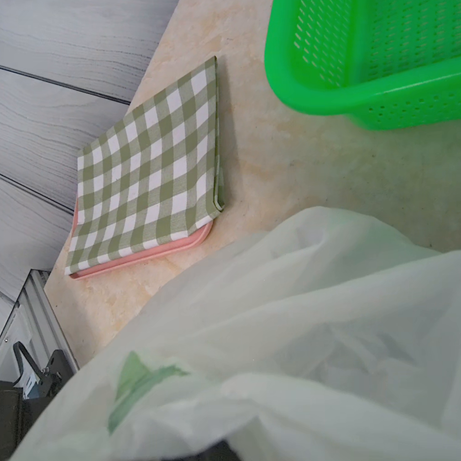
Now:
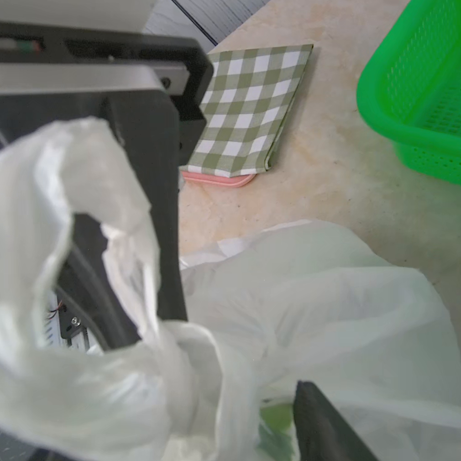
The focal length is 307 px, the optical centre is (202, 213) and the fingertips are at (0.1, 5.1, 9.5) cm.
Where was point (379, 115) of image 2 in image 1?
[307, 93]
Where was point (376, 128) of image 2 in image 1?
[309, 111]
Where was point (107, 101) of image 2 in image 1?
out of view
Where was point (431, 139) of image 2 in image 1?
[383, 89]
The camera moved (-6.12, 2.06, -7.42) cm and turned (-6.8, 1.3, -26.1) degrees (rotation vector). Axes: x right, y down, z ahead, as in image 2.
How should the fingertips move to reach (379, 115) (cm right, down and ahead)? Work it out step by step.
Same point in image 1: (307, 93)
Lens distortion: small, but non-square pixels can throw off triangulation
Depth by eye ≈ 26.9 cm
Right of the camera ≈ 15.6 cm
Down from the camera ≈ -8.1 cm
Offset = (right, down, depth) - fingertips = (15.6, -8.1, 26.9) - (0.1, 5.1, 9.5) = (15.5, -13.2, 17.4) cm
Between the fingers? no
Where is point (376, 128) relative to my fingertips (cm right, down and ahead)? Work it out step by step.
Same point in image 1: (309, 111)
Lens distortion: small, but non-square pixels can throw off triangulation
Depth by eye ≈ 27.0 cm
Right of the camera ≈ 15.4 cm
Down from the camera ≈ -7.0 cm
Offset = (right, down, depth) - fingertips = (15.4, -7.0, 27.0) - (0.1, 5.1, 9.5) = (15.3, -12.1, 17.5) cm
Between the fingers? no
